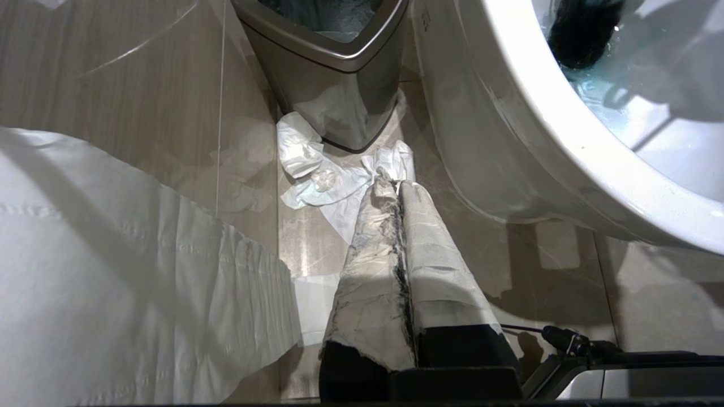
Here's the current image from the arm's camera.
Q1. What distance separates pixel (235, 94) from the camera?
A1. Approx. 541 mm

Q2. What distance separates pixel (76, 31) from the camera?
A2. Approx. 250 mm

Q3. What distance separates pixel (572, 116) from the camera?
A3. Approx. 246 mm

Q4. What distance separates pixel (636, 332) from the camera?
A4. Approx. 648 mm

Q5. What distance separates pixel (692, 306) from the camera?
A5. Approx. 661 mm

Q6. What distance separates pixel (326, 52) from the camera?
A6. Approx. 478 mm

